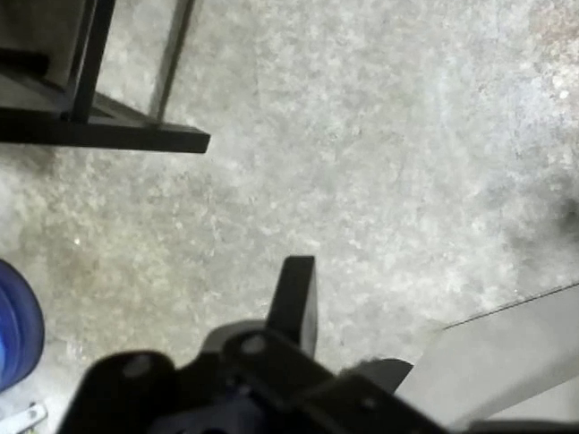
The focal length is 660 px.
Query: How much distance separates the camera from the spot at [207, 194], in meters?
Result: 1.112 m, roughly.
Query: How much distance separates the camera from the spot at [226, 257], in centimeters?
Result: About 111.2 cm.
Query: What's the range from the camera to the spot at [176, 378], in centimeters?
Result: It's about 11.4 cm away.
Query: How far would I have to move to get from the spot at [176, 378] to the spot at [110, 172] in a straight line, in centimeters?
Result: Just about 112.1 cm.
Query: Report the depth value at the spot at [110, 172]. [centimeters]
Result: Roughly 119.2 cm from the viewpoint.
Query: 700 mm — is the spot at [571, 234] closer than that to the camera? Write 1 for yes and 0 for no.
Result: 0
